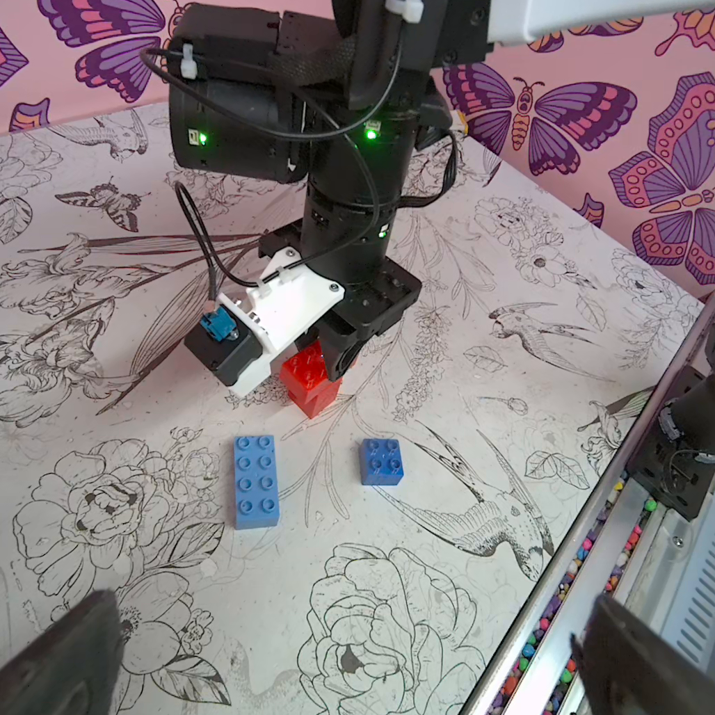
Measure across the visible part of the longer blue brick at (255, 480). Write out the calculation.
Physical size: about 6.6 cm
Edge pixels: (255, 436), (257, 528)
Size in pixels = sqrt((257 - 255)^2 + (528 - 436)^2) = 92 px
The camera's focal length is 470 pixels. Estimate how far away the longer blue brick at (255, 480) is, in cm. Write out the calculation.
Depth = focal length * physical size / size in pixels = 470 * 6.6 / 92 = 33.7 cm
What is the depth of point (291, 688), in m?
0.303
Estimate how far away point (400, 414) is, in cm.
44.4
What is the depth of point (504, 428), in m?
0.463
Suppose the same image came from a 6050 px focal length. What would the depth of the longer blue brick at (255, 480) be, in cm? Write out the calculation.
Depth = focal length * physical size / size in pixels = 6050 * 6.6 / 92 = 434.0 cm
